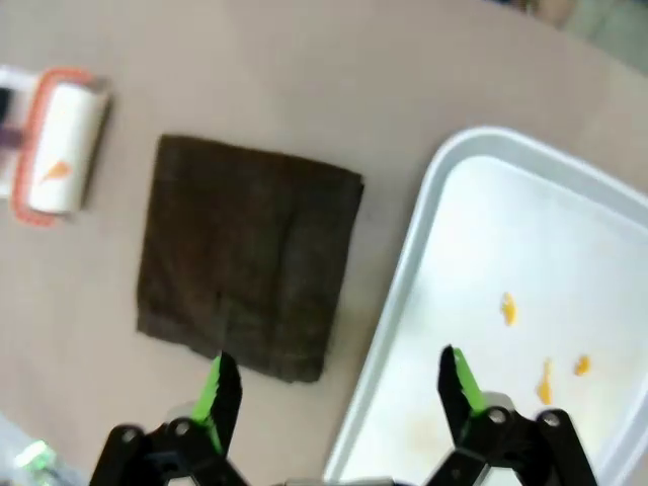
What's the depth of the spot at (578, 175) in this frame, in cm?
22.1 centimeters.
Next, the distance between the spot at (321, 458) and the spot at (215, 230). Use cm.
20.7 centimeters.
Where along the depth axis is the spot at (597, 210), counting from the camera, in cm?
23.3 centimeters.
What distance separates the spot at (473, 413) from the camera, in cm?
8.8 centimeters.
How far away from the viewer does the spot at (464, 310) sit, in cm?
25.3 centimeters.
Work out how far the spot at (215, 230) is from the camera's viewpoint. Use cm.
26.4 centimeters.
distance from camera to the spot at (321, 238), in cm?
25.4 centimeters.
